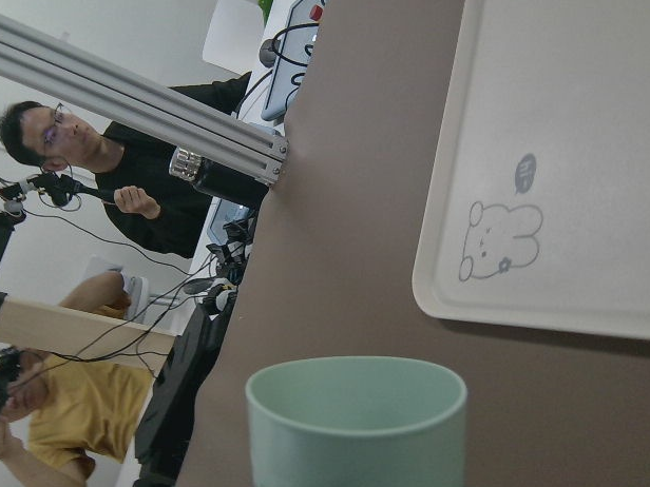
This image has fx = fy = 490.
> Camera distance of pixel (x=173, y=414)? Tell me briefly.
Its depth is about 0.713 metres.
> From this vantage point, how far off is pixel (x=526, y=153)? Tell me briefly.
0.337 metres.
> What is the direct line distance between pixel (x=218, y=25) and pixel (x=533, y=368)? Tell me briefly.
Straight line: 2.217 metres.
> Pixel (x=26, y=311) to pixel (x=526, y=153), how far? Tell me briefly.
Roughly 1.134 metres.
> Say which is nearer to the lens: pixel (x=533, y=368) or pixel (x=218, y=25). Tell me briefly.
Pixel (x=533, y=368), by the look of it.
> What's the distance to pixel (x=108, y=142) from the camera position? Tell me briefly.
Depth: 1.560 metres.
